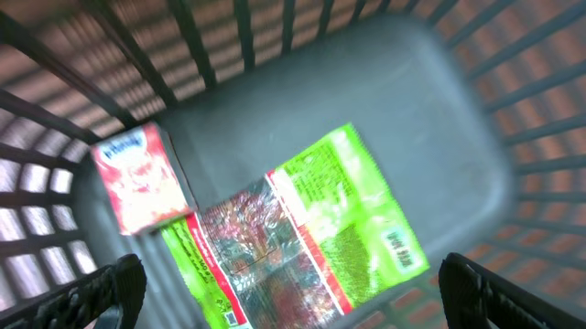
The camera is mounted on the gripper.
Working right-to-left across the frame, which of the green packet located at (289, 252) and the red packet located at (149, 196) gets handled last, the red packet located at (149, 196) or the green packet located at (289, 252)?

the red packet

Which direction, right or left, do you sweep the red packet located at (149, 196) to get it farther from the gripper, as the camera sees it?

left

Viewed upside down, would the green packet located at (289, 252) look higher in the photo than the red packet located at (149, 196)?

yes

